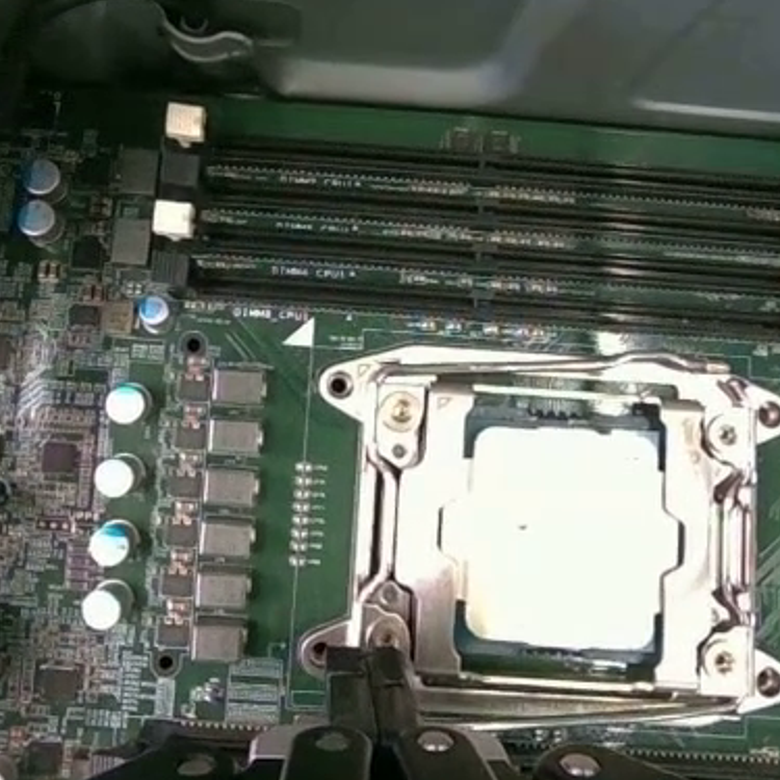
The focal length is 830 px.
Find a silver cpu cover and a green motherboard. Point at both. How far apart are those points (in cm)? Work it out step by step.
Silver cpu cover: at (554, 514), depth ~ 16.7 cm
Green motherboard: at (19, 329), depth ~ 17.7 cm
Offset in the image plane ~ 11.8 cm
Depth offset = 17.7 - 16.7 = 1.0 cm
Total distance = sqrt(offset in the image plane**2 + depth offset**2) = sqrt(11.8**2 + 1.0**2) = 11.8 cm
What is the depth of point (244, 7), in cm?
15.7
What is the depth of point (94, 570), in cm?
17.1
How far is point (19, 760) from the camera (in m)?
0.167
